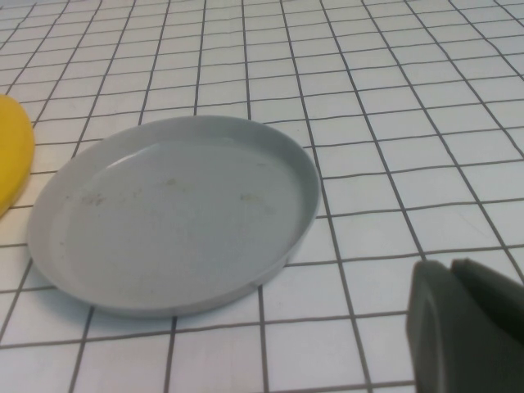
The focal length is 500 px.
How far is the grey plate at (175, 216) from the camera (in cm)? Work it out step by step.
Physical span ≈ 18.3 cm
Edges: (29, 246), (318, 188)
Apparent span = sqrt((318 - 29)^2 + (246 - 188)^2) = 295 px
Distance = focal length * physical span / apparent span = 500 * 18.3 / 295 = 31.0 cm
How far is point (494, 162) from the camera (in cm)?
34.7
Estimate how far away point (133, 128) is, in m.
0.387
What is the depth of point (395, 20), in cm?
54.4
